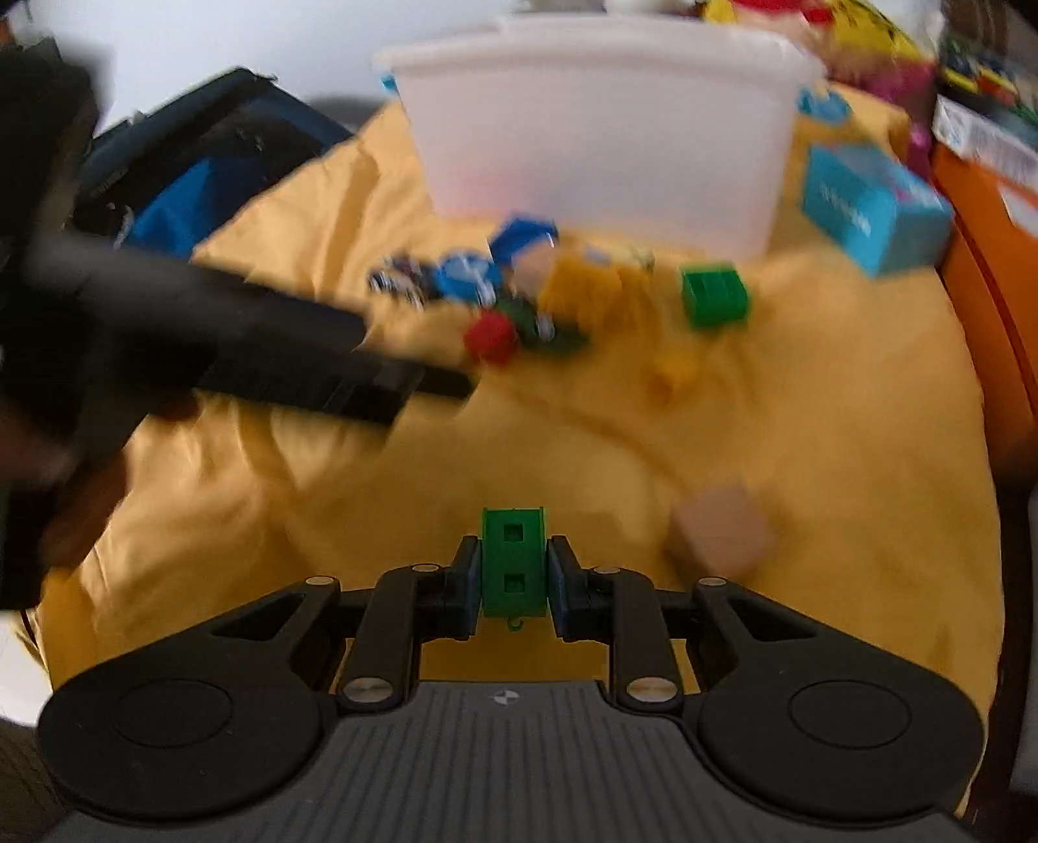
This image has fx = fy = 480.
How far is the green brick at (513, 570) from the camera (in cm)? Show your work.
Actual size ≈ 3.2 cm
Endpoints: (512, 509), (514, 618)
Size in pixels = sqrt((514 - 512)^2 + (618 - 509)^2) = 109 px
Distance = focal length * actual size / size in pixels = 480 * 3.2 / 109 = 14.1 cm
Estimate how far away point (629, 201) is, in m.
0.268
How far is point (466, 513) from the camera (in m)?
0.194
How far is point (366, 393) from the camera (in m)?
0.123
